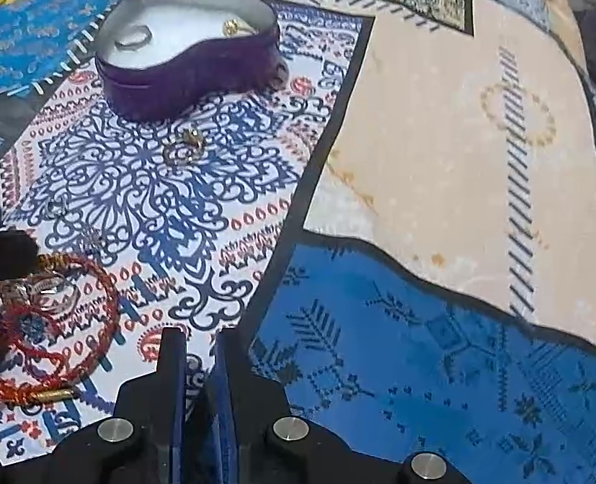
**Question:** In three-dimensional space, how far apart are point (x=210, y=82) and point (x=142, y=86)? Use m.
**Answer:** 0.039

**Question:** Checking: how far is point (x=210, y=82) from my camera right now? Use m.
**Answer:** 0.219

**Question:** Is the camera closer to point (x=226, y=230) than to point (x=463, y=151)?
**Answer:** yes

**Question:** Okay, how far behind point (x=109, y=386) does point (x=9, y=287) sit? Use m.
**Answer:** 0.026

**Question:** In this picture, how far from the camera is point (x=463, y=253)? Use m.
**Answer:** 0.182

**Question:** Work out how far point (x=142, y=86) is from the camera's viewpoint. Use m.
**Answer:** 0.194

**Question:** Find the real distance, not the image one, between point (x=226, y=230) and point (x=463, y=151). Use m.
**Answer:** 0.135

